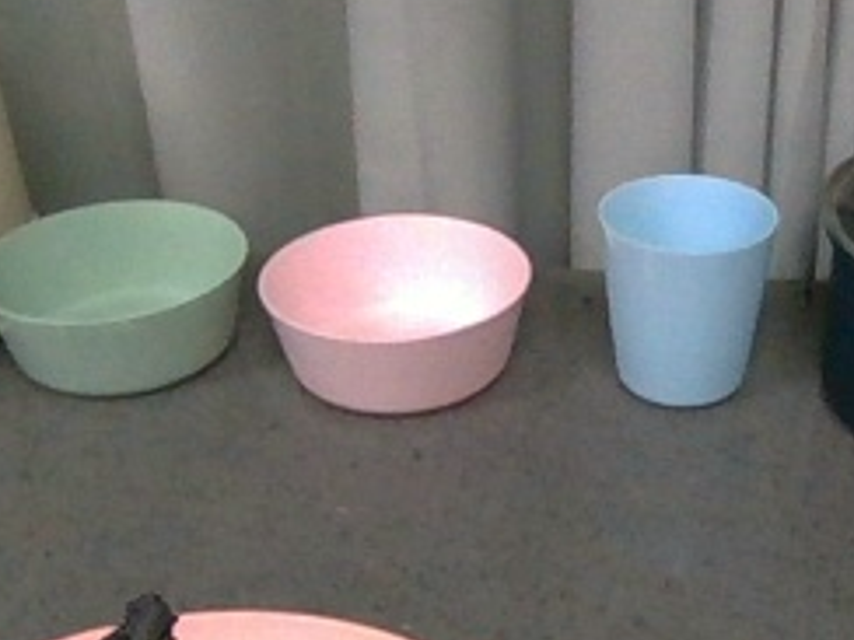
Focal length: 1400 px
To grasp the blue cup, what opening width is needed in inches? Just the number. 2.5
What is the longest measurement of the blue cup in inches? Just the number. 4.0
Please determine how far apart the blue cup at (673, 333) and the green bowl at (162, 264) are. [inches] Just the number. 10.0
